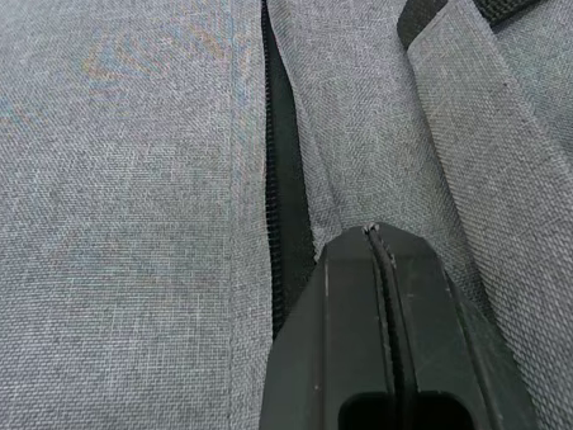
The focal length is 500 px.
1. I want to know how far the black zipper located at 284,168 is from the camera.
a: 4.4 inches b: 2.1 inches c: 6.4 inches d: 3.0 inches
a
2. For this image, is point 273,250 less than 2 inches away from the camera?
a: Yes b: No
b
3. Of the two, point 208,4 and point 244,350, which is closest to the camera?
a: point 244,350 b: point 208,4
a
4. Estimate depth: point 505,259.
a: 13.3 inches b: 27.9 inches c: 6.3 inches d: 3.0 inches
d
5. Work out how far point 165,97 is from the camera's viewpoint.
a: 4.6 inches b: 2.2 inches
a
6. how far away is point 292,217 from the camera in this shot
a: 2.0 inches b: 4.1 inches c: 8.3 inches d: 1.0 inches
b
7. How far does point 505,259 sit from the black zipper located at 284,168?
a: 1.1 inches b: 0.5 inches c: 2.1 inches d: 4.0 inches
c
